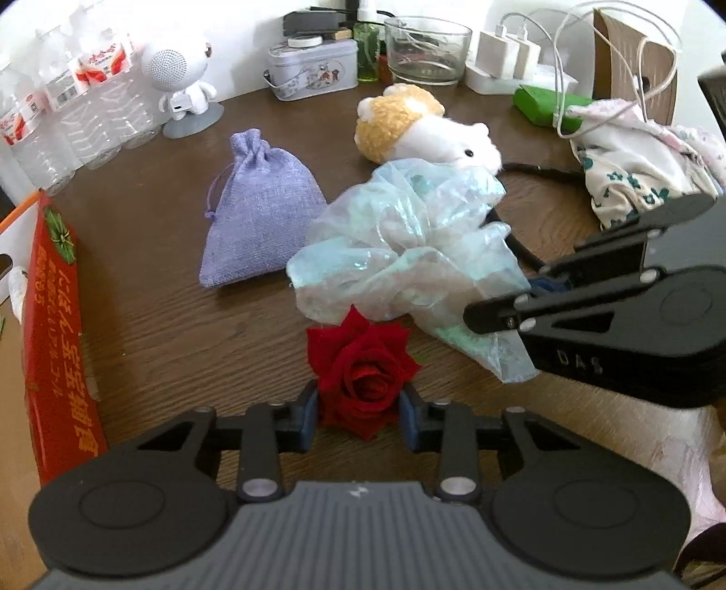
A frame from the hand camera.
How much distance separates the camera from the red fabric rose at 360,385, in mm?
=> 142mm.
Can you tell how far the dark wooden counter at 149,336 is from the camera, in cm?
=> 19.4cm.
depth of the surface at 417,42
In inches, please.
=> 9.3in.
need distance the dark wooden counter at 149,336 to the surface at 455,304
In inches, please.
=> 7.5in.
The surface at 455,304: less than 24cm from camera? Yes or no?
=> Yes.
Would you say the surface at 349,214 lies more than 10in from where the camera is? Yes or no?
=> No.
